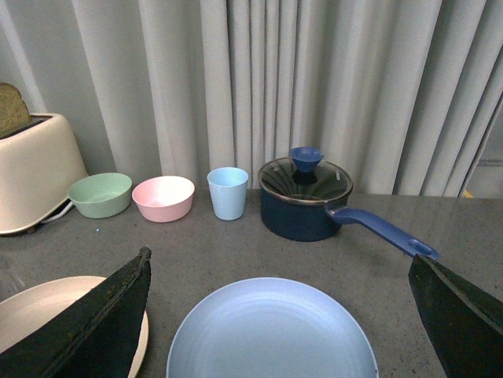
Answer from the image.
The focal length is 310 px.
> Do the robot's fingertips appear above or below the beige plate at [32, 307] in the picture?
above
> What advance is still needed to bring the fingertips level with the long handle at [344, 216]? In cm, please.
31.6
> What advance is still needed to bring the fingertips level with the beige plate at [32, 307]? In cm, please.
19.1
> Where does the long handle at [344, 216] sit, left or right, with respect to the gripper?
right
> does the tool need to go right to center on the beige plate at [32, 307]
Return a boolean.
false
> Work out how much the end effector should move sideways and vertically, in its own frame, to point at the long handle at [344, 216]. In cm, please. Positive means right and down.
(13.1, 19.7)
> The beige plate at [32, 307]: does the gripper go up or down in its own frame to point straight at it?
down
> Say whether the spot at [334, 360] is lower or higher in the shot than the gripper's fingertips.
lower
